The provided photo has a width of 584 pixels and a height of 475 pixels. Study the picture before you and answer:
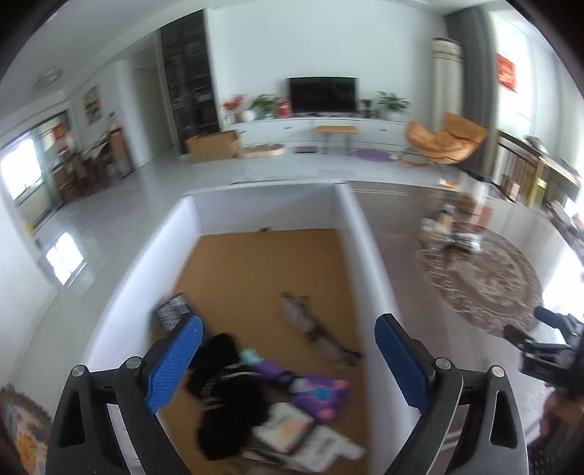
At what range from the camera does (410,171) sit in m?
1.940

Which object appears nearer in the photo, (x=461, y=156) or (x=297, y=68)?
(x=461, y=156)

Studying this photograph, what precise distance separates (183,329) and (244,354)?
0.553 ft

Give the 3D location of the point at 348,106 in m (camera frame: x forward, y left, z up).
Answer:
(2.366, -0.792, 1.886)

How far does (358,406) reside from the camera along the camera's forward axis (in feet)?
0.647

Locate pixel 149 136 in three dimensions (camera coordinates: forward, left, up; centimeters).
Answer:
(322.6, 256.9, 219.2)

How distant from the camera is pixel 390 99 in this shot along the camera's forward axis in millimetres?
2162

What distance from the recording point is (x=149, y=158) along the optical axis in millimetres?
3428

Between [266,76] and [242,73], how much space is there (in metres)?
0.344

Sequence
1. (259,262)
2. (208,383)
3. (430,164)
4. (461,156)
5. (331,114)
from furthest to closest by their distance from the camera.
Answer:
1. (331,114)
2. (430,164)
3. (461,156)
4. (259,262)
5. (208,383)

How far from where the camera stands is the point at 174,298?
0.287 meters

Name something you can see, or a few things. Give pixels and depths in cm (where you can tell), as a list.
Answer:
- white sunscreen tube (292,428)
- black pouch (226,387): 20.1 cm
- white bin (364,256): 24.1 cm

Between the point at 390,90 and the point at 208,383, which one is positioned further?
the point at 390,90

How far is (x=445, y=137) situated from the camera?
1649mm

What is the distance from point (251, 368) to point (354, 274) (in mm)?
184

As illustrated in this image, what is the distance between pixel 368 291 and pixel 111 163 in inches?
172.74

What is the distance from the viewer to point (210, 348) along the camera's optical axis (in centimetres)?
23.5

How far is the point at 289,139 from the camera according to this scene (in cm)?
264.1
